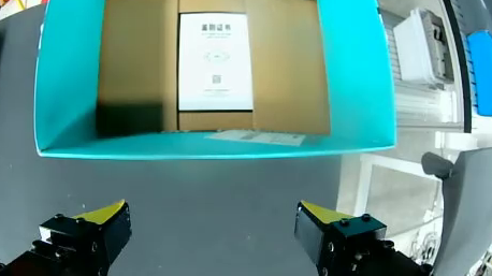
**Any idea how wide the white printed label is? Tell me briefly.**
That'd be about 11.3cm.

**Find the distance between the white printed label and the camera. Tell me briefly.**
34.5cm or so.

